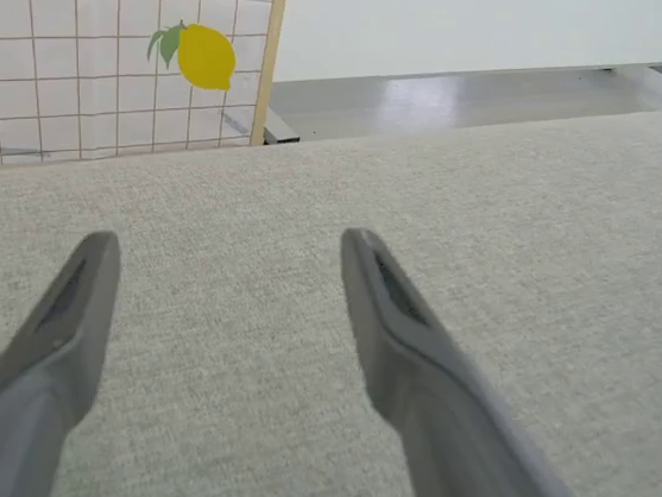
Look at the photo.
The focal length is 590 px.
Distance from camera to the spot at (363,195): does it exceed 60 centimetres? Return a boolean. false
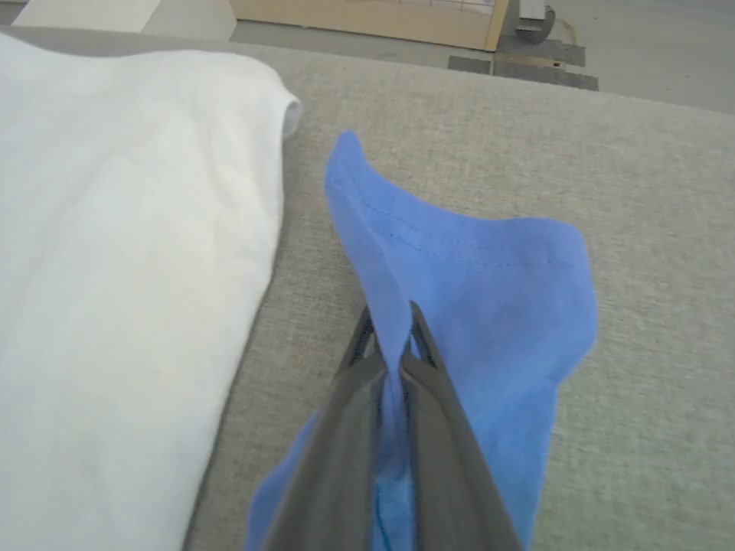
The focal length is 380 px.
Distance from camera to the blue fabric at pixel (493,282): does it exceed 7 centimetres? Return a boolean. true
